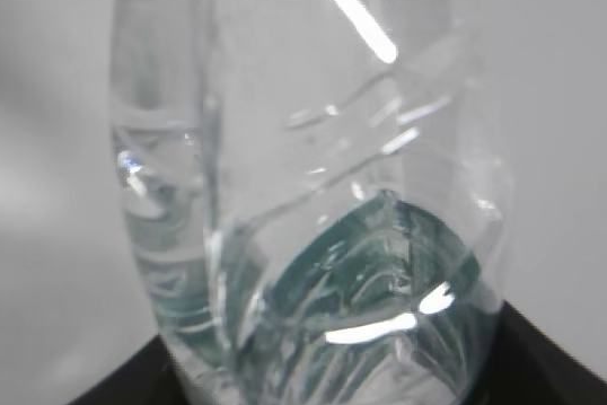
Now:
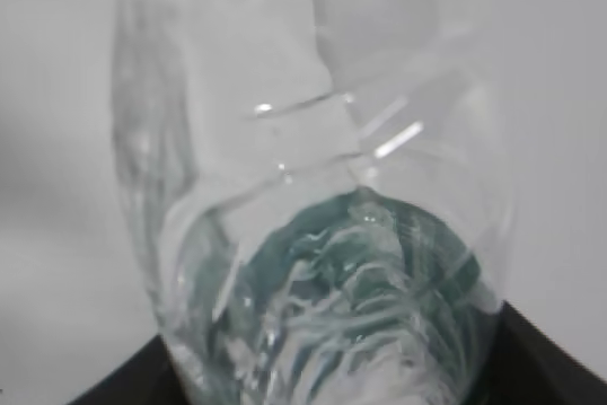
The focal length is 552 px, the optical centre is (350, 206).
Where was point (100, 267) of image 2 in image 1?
[75, 159]
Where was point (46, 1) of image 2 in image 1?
out of view
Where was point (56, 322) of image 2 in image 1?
[15, 198]
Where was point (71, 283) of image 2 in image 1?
[42, 164]
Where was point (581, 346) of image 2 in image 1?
hidden
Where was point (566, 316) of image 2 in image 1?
hidden
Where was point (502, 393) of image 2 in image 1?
on the gripper
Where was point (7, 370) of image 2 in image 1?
out of view
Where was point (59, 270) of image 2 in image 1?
[35, 146]
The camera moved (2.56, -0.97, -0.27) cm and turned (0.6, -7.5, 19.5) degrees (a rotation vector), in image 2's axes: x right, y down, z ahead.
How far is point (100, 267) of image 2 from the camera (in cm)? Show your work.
Same point in image 1: (75, 159)
Lens distortion: small
Corrected for the turn = (75, 159) rotated by (-0.6, 7.5, -19.5) degrees = (160, 245)
Shift in x = 160 - 100 = 60 px
Pixels from centre = 160 - 350 = -190 px
Depth = (focal length * move right - pixels from centre * move ahead) / shift = (552 * 2.56 - (-190) * (-0.27)) / 60 = (1413.12 - 51.3) / 60 = 1361.82 / 60 = 22.7 cm
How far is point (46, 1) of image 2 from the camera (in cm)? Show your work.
Same point in image 1: out of view, so can't triangulate
Depth by eye ~ 22.9 cm
